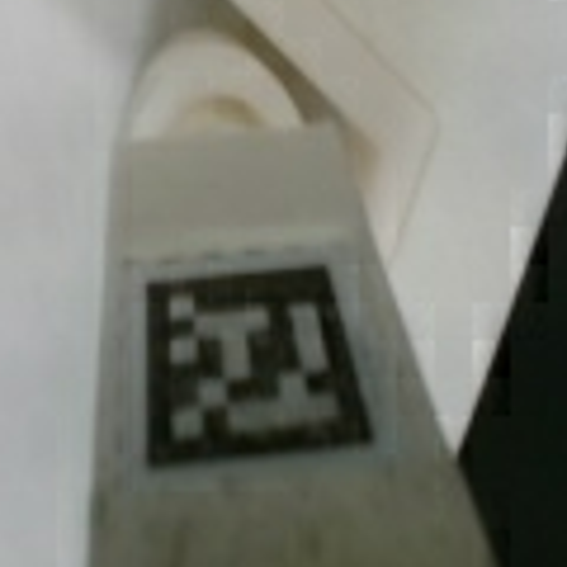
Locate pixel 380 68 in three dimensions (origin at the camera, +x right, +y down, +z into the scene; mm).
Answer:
(14, -18, 112)

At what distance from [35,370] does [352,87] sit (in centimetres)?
6.3

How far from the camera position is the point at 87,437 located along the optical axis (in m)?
0.14

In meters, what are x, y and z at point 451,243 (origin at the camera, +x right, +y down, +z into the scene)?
(0.025, -0.003, 0.118)

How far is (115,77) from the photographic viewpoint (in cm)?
12.8

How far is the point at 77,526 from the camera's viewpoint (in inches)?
5.39

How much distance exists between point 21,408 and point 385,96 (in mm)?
71

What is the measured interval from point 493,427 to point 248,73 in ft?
0.23

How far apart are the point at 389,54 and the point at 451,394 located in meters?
0.03

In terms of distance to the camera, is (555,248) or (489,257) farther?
(555,248)

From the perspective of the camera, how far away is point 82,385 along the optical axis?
134 millimetres

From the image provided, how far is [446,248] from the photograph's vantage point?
0.386ft

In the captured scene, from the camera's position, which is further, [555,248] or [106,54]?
[555,248]

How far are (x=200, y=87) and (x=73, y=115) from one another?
24 mm

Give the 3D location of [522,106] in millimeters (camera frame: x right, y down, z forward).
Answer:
(35, -15, 117)

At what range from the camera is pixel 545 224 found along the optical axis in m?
0.15

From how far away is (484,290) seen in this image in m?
0.12

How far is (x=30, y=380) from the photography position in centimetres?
13.2

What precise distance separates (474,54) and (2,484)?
0.09 meters

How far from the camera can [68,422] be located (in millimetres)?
134
